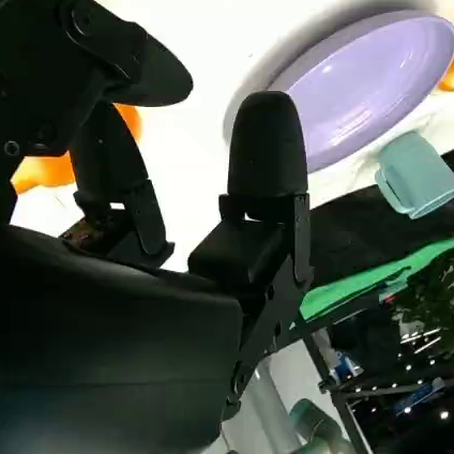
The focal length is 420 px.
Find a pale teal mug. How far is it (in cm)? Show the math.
Location: (415, 180)
Endpoints: (386, 198), (440, 155)
Span in pixels = sqrt((440 - 386)**2 + (198 - 155)**2) = 69 px
Physical span ~ 8.8 cm
Distance from the camera = focal length * physical span / span in pixels = 420 * 8.8 / 69 = 53.6 cm
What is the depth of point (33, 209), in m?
0.29
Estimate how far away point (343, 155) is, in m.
0.43
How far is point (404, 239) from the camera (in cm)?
102.4
